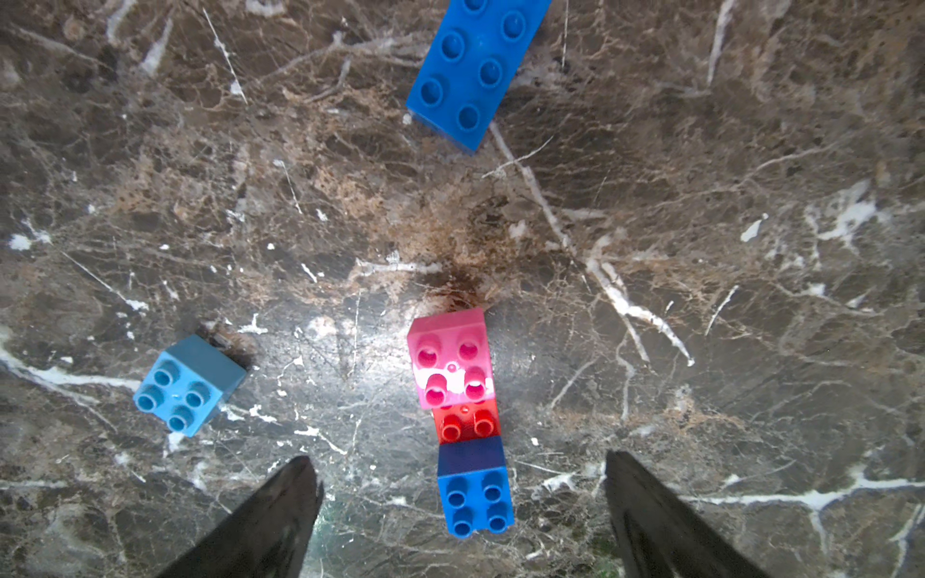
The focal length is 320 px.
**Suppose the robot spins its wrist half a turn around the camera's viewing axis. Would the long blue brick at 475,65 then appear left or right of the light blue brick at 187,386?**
left

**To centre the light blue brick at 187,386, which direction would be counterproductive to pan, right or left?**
right

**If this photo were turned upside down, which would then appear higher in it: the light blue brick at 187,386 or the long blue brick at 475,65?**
the light blue brick

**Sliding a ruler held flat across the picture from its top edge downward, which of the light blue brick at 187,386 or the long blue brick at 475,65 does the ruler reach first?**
the long blue brick

